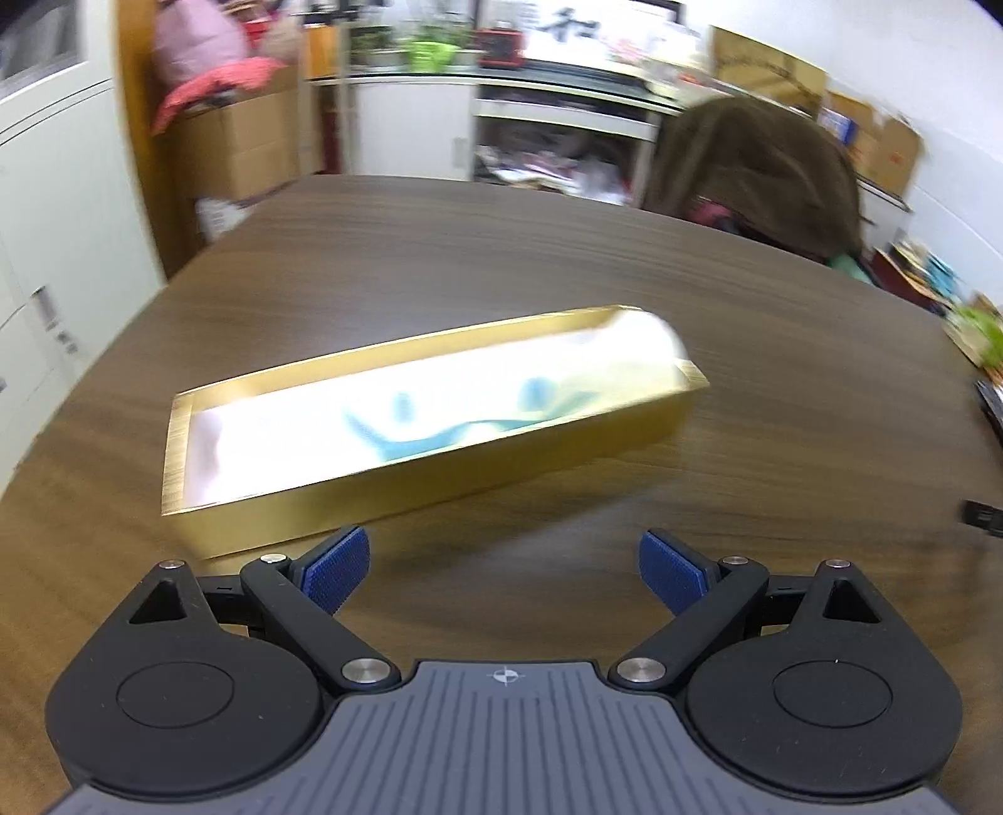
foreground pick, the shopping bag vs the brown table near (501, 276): shopping bag
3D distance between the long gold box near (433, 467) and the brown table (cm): 25.6
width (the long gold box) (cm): 9.6
